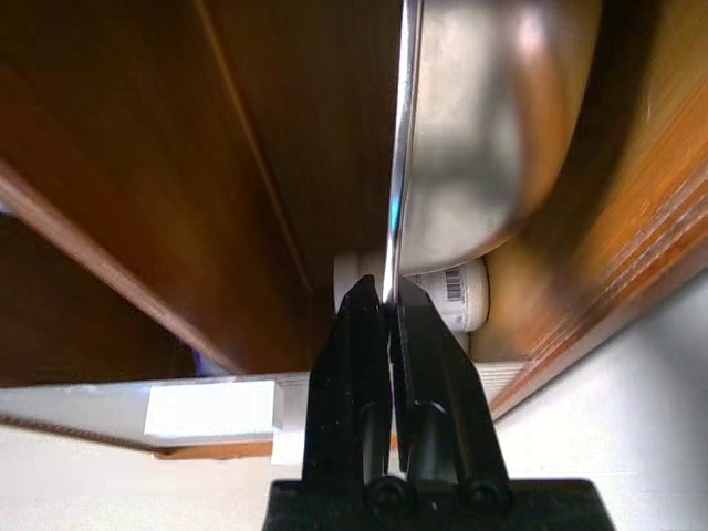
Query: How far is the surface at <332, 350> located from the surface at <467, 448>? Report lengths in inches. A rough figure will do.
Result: Straight line: 1 inch.
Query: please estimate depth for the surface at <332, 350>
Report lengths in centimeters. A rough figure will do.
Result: 8 centimeters, roughly.
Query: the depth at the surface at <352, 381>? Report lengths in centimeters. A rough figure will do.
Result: That's 8 centimeters.
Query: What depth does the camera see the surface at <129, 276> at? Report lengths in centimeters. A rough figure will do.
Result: 14 centimeters, roughly.
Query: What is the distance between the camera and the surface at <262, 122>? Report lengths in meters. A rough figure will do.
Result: Close to 0.28 meters.
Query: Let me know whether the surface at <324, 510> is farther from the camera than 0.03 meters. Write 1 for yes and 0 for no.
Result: 1
